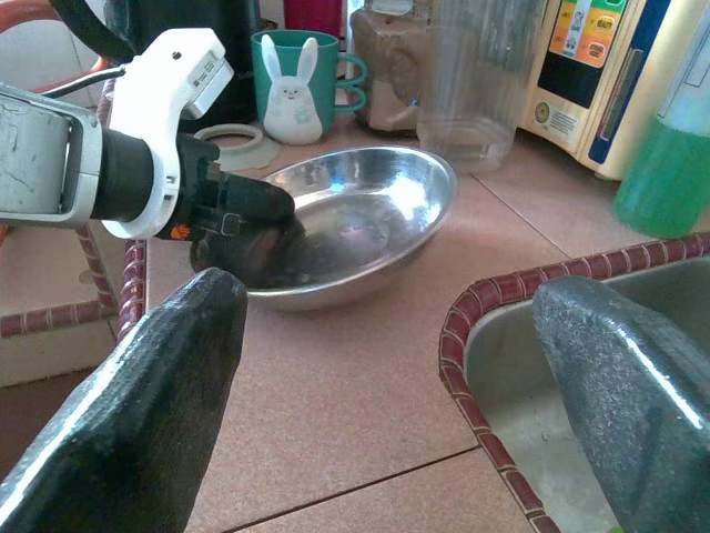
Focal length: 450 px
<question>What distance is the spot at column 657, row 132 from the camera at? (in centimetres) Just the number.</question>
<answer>32.4</answer>
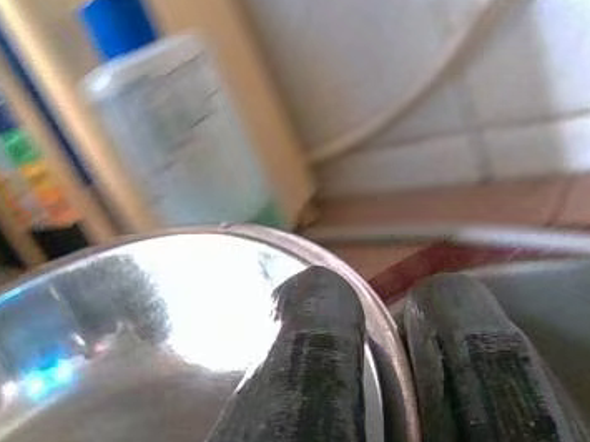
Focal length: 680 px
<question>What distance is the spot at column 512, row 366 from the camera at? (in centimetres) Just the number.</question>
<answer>6.9</answer>
